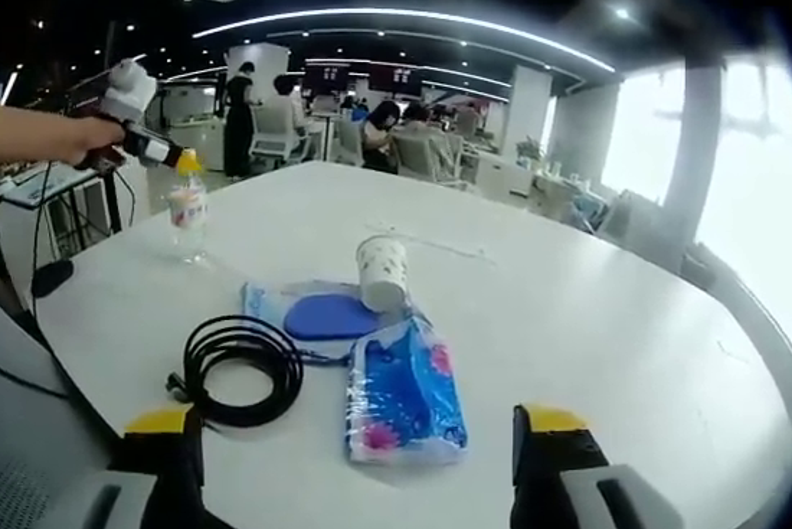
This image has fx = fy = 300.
In image coordinates where y increases downward, which object has the bigger y value: the paper cup at pixel (x=382, y=270) or the blue printed tissue pack at pixel (x=403, y=418)?
Answer:
the blue printed tissue pack
If the blue printed tissue pack at pixel (x=403, y=418) were exchanged with the bottle at pixel (x=186, y=199), would the blue printed tissue pack at pixel (x=403, y=418) have to travel leftward in the camera's view?
Answer:
yes
If you index the photo as a matrix with rows counted from the top, does the paper cup at pixel (x=382, y=270) sit in a later row than the blue printed tissue pack at pixel (x=403, y=418)?
Answer:
no
If a second camera were placed far out along the first camera's view direction, facing back at it, which object would it see as more distant, the paper cup at pixel (x=382, y=270) or the blue printed tissue pack at pixel (x=403, y=418)?
Answer:
the blue printed tissue pack
If a sensor reports each object's distance from the lens in meters, which reading would be lower, the bottle at pixel (x=186, y=199) or the blue printed tissue pack at pixel (x=403, y=418)?
Answer:
the blue printed tissue pack
Suppose I mirror this picture across its vertical axis. Would the bottle at pixel (x=186, y=199) then appear on the right or left?
Answer:
right
